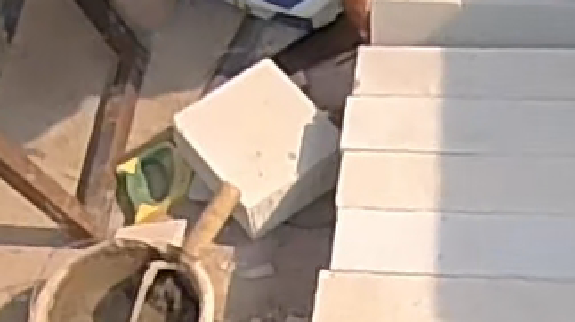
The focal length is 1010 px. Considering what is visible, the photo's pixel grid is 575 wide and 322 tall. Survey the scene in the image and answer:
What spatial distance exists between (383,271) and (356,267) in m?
0.038

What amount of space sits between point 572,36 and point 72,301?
34.66 inches

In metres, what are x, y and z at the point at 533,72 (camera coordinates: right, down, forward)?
(0.380, -0.138, 1.551)

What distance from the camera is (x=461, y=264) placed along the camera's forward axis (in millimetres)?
1375

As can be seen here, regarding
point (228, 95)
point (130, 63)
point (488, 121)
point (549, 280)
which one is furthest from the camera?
point (130, 63)

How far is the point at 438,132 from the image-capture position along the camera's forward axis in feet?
4.956

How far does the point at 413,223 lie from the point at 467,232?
7.6 cm

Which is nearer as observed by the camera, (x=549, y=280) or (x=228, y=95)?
(x=549, y=280)

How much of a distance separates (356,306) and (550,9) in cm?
60.7

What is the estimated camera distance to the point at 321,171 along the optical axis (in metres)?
1.627

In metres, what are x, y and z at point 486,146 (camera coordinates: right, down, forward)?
(0.294, -0.021, 1.480)

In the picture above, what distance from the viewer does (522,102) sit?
151.6 centimetres

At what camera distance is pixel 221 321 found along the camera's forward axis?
1601mm

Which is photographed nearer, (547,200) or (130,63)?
(547,200)

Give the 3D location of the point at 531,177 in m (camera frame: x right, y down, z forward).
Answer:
(0.356, 0.023, 1.458)

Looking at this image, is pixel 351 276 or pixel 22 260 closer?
pixel 351 276

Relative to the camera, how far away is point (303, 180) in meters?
1.617

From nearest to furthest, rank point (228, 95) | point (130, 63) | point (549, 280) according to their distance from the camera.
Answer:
point (549, 280) → point (228, 95) → point (130, 63)

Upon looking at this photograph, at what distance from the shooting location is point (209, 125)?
5.546ft

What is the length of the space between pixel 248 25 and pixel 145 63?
20.6 cm

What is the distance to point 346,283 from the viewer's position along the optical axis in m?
1.379

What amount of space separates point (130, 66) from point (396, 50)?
53.1cm

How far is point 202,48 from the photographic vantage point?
1.931m
